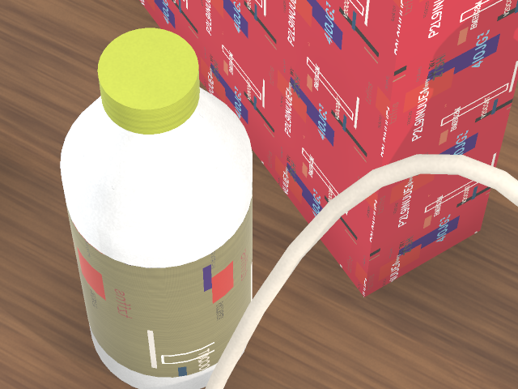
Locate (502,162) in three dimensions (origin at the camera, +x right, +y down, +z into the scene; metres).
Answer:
(0.100, -0.013, 0.646)

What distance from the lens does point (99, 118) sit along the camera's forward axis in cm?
48.7

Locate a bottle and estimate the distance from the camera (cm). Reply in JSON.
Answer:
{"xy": [159, 214], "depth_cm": 48.9}

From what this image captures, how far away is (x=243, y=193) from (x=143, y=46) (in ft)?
0.202

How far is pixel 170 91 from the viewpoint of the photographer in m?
0.463

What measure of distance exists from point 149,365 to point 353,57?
0.464 feet

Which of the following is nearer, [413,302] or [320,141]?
[320,141]

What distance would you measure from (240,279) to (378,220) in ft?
0.183

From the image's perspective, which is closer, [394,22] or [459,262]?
[394,22]

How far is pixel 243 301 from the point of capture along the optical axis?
56.4 cm

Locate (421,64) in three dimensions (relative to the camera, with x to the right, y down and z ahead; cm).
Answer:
(5.1, -4.1, 49.2)

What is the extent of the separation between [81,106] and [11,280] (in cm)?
8.6

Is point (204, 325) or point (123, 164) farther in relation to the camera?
point (204, 325)

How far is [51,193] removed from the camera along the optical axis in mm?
637

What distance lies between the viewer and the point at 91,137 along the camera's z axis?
0.490 meters

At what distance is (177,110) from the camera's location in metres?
0.465

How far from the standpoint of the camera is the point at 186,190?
0.487 m

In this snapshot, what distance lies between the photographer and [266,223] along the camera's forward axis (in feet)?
2.067
